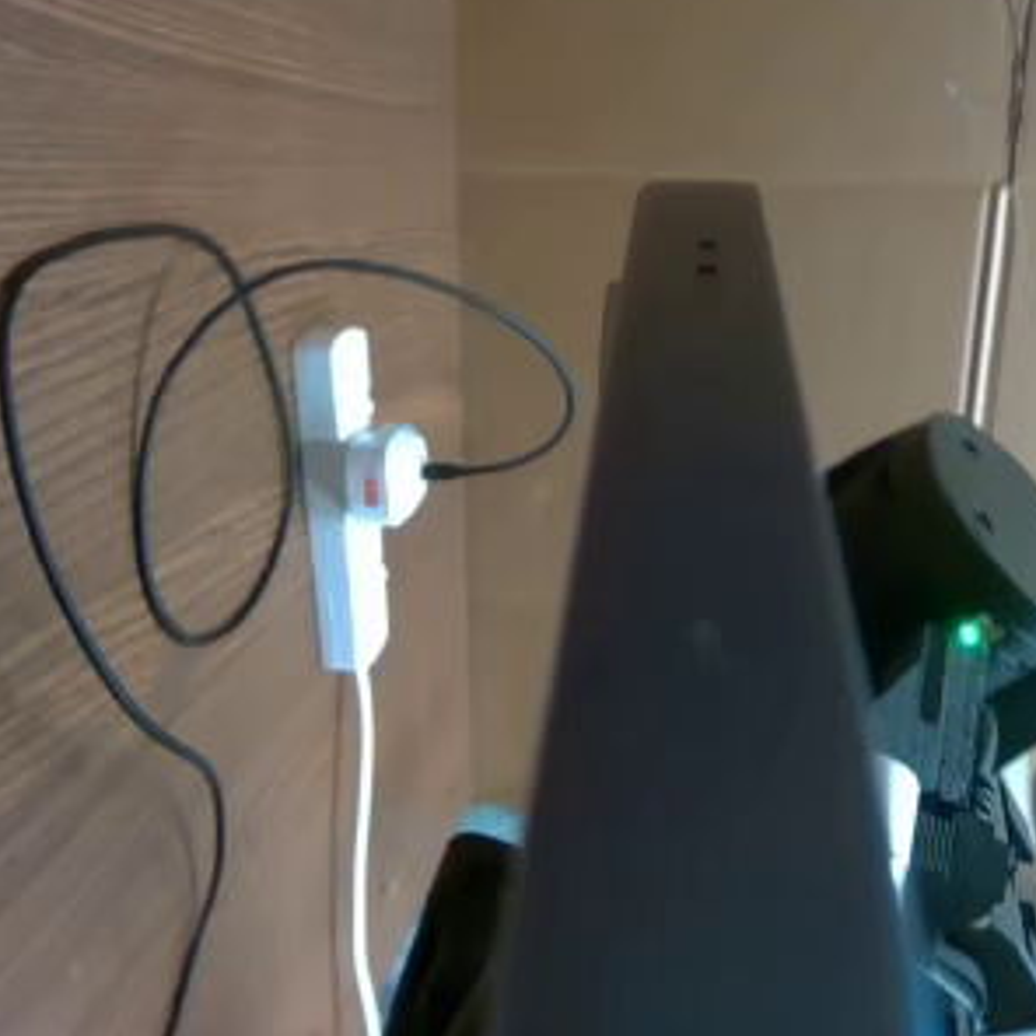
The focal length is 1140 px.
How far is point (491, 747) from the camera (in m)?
1.087
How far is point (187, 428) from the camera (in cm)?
51.4
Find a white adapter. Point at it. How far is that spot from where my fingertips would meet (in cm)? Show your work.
Where the fingertips would meet: pixel (600, 926), depth ≈ 9.5 cm
White adapter: pixel (365, 456), depth ≈ 63.6 cm
Forward = object depth - fingertip depth = 63.6 - 9.5 = 54.1 cm
Right of the fingertips ≈ -13.7 cm
Down from the fingertips ≈ -7.1 cm
Straight-line distance = sqrt(forward^2 + right^2 + down^2) = sqrt(54.1^2 + (-13.7)^2 + (-7.1)^2) = 56.3 cm
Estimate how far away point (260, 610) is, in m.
0.601
